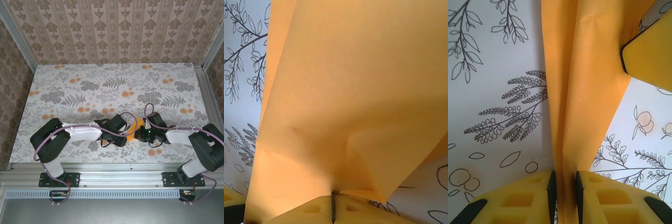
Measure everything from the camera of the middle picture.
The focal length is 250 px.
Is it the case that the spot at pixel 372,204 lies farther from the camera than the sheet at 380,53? yes
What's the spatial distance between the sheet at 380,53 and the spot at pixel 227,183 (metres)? 0.146 metres
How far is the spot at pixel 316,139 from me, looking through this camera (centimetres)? 8.0 centimetres
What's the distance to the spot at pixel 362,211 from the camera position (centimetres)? 7.6 centimetres
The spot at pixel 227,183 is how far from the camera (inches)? 6.5 inches
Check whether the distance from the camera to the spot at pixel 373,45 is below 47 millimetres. no
